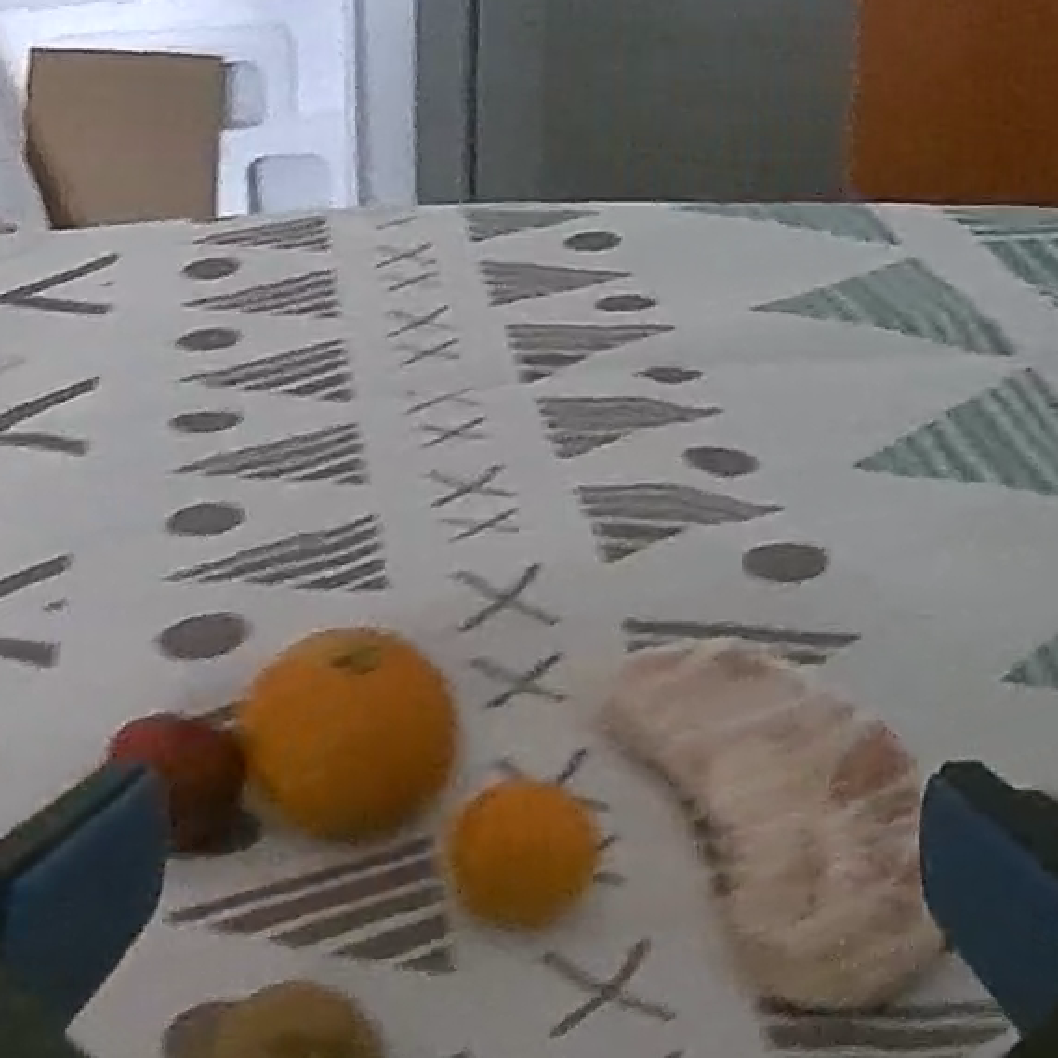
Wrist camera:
1. To pick up the larger orange at (x=352, y=727), how wide is it across?
3.8 cm
2. In this picture, how far from the camera is the larger orange at (x=352, y=727)?
23.5 cm
3. If I'm looking through this camera, how far away is the red fruit?
23.6 cm
4. I need the actual distance from the red fruit at (x=196, y=761) to the larger orange at (x=352, y=727), not the on-screen one.
2.9 cm
